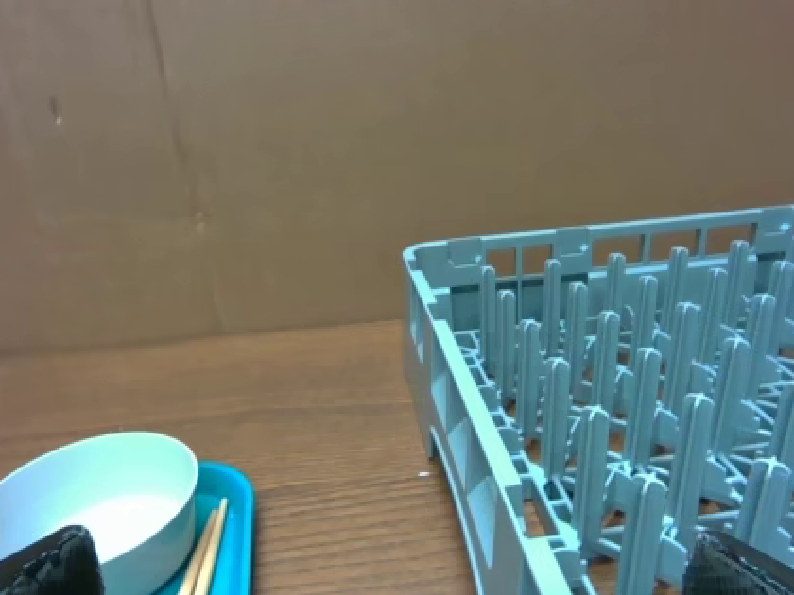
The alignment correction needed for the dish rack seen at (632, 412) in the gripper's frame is 14 centimetres to the right and 12 centimetres down.
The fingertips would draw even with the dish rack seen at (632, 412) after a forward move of 23 centimetres.
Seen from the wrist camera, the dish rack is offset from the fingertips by 14 centimetres to the right.
